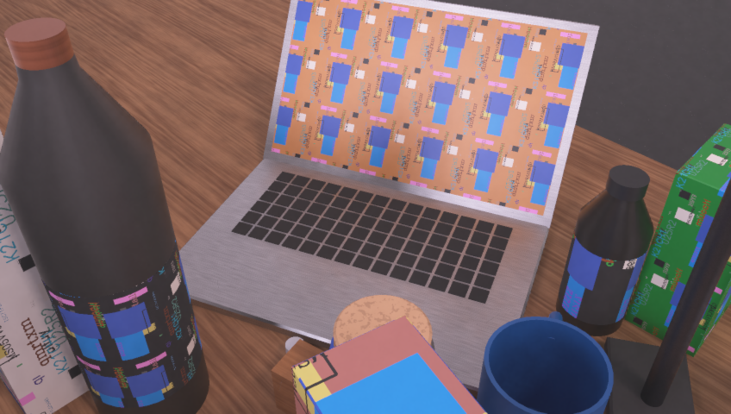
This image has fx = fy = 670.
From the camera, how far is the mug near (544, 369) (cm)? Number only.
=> 49.8
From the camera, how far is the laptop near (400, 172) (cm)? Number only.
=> 73.1
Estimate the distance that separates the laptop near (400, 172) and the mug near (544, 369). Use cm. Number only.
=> 29.7
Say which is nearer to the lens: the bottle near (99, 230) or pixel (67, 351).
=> bottle near (99, 230)
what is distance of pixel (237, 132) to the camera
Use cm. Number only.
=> 84.9
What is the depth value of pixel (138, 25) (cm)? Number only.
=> 110.2
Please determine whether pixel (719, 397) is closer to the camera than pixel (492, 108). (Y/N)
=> Y.
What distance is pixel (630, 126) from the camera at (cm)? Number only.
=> 241.7
